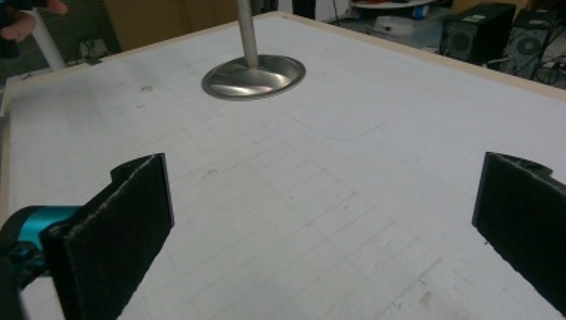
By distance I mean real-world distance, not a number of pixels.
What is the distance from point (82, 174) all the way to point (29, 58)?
2578 millimetres

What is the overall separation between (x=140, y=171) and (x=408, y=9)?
3063mm

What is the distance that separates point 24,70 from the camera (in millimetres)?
2241

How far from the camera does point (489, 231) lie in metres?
0.09

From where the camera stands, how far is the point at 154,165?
8.2 centimetres

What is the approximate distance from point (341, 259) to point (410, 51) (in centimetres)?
38.0

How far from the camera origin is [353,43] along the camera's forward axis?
526 millimetres

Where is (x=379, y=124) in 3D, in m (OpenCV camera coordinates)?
(0.100, -0.037, 0.334)

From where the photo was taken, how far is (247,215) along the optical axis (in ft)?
0.83

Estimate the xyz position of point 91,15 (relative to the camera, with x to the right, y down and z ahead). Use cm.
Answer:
(-130.8, -98.9, 219.2)

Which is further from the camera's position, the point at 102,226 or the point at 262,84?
the point at 262,84

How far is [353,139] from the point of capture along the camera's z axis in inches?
12.46

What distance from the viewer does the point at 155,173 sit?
8.2 centimetres

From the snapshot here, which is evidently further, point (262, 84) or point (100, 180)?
point (262, 84)

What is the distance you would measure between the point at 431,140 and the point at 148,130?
0.30 m

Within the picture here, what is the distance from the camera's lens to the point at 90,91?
18.83 inches

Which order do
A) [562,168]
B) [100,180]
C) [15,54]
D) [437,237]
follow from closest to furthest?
[437,237], [562,168], [100,180], [15,54]

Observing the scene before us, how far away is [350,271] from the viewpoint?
206 mm

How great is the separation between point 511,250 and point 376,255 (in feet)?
0.46

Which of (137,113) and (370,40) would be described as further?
(370,40)

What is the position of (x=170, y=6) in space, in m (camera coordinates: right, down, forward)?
(-0.622, -0.849, 1.771)

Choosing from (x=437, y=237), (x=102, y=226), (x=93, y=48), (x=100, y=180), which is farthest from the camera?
(x=93, y=48)

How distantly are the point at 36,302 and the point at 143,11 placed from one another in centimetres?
184.5
